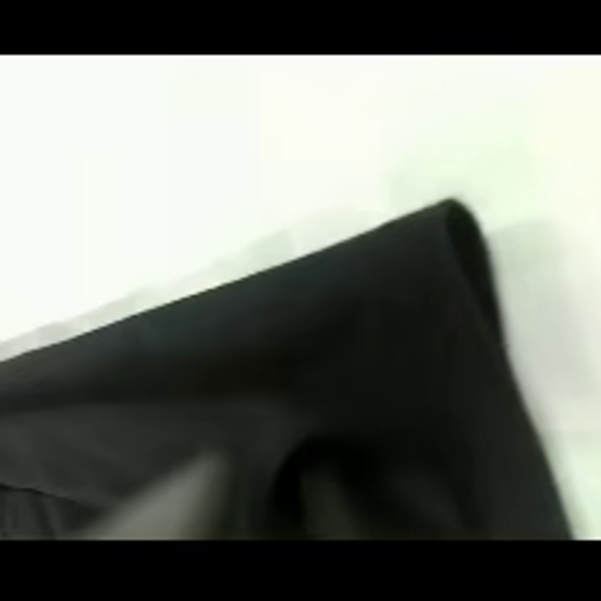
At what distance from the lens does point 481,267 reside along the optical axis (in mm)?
173

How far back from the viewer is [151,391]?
242 mm

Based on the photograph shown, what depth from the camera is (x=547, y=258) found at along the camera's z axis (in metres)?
0.160

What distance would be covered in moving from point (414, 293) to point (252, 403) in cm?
6.9

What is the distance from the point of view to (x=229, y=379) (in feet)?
0.725

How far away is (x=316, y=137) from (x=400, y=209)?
0.035 m

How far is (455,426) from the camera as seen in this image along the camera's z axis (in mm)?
183

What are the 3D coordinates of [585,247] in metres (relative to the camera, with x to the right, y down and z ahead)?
(0.064, -0.012, 0.154)

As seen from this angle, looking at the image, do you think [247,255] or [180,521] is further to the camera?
[247,255]

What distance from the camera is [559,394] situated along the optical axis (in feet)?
0.542

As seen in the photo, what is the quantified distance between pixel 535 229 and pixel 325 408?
81 mm

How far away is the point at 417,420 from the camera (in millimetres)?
188

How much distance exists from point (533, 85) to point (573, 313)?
2.07 inches

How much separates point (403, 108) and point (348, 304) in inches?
2.17

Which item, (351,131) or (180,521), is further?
(351,131)

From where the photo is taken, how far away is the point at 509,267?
166mm

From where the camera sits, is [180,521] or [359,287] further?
[359,287]

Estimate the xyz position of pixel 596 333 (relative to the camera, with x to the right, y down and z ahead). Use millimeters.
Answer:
(68, 8, 157)

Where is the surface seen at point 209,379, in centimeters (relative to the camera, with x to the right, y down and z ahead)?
(-3.1, 2.7, 22.5)

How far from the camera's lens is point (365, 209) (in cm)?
19.1

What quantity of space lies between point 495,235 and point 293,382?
0.077 m
